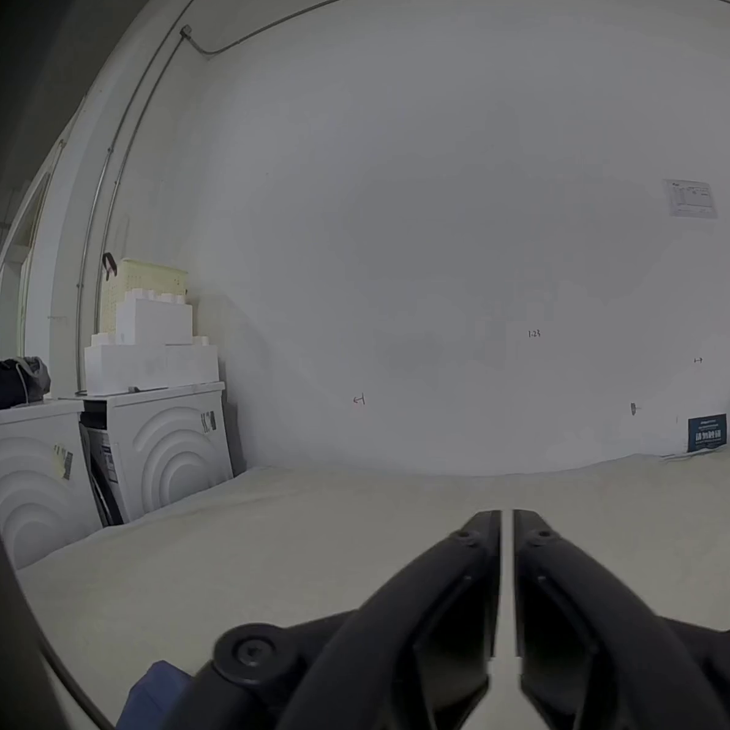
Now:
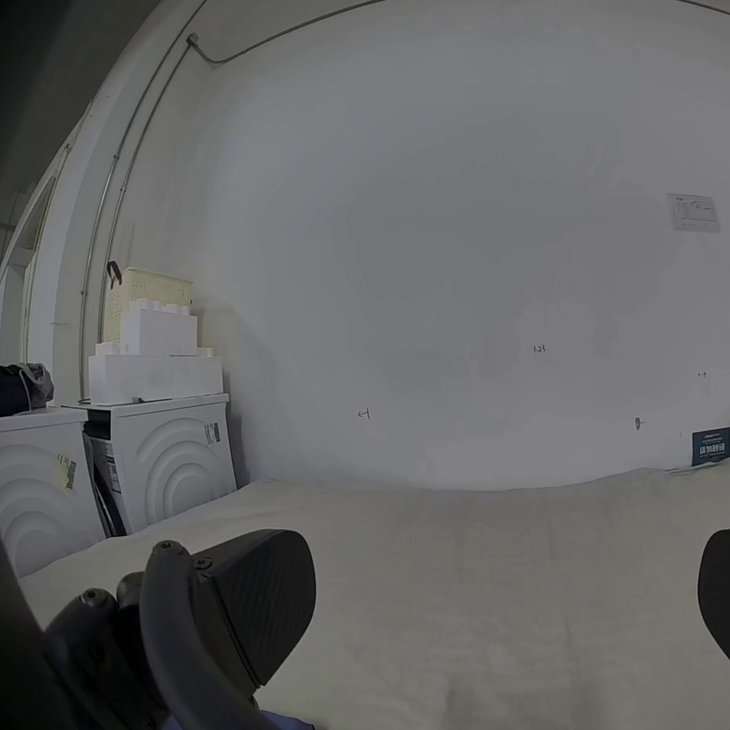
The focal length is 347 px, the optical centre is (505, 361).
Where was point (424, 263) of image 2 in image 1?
[419, 248]
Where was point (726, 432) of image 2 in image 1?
[722, 419]
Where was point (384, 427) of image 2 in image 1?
[379, 413]
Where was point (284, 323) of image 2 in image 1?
[279, 310]
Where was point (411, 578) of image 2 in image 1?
[404, 562]
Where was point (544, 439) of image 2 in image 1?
[539, 424]
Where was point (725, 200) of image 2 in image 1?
[722, 186]
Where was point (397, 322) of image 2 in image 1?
[392, 307]
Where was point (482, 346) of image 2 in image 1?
[476, 331]
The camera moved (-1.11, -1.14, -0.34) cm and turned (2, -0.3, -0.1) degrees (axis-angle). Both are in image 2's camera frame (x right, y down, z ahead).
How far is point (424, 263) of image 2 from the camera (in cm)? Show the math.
Same point in image 1: (419, 248)
Lens distortion: small
Corrected for the turn = (419, 248) rotated by (-2, 0.3, 0.1) degrees = (422, 261)
Disparity in x = 422 - 424 = -2 px, too small to triangulate
Depth by eye ≈ 119.1 cm
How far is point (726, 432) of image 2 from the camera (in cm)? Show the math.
Same point in image 1: (722, 419)
Lens distortion: too large to triangulate
Depth by eye ≈ 115.2 cm
